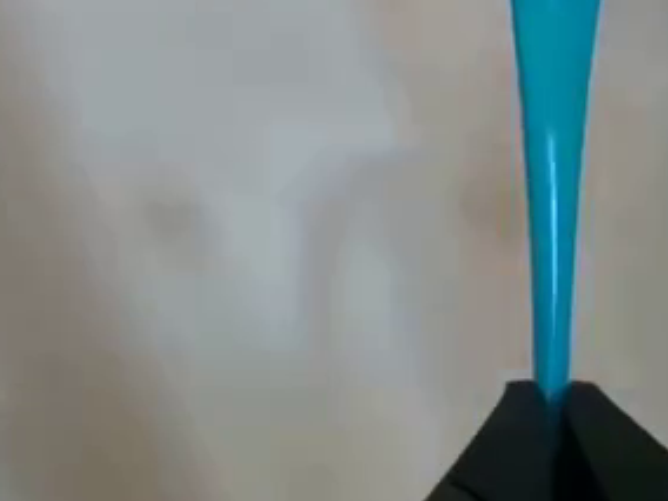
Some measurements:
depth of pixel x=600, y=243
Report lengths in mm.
approx. 237 mm
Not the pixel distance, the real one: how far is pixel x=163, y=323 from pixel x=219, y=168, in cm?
approx. 5 cm
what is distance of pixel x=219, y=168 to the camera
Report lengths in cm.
approx. 22 cm
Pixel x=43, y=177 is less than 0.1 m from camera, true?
no
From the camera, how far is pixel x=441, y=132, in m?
approx. 0.23 m
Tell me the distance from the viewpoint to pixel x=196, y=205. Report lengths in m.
approx. 0.22 m
